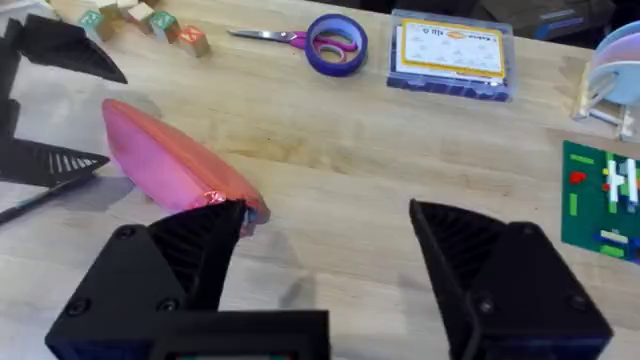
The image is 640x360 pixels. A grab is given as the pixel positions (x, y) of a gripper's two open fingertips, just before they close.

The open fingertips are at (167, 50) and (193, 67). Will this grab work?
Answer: No

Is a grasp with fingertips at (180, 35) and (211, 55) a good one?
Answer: Yes

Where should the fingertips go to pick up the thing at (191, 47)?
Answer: [[181, 61], [208, 31]]

